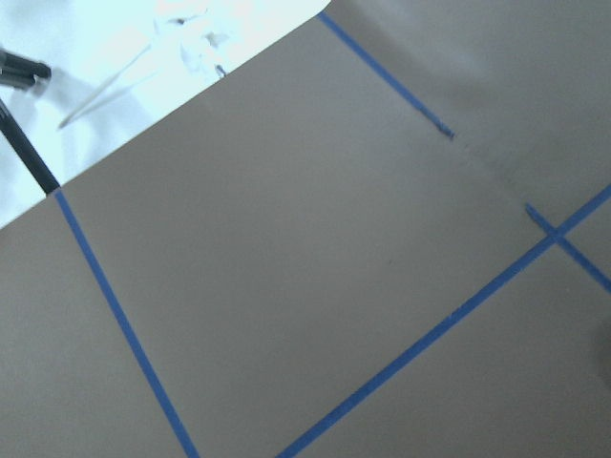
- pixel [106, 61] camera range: 74.1 centimetres
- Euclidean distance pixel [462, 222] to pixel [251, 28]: 48.8 centimetres
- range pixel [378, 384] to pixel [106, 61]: 67.1 centimetres
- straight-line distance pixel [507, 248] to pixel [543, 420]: 15.7 centimetres
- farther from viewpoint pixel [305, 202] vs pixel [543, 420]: Pixel [305, 202]
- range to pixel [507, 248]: 44.0 centimetres
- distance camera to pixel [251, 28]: 72.4 centimetres
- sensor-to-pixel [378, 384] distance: 41.2 centimetres
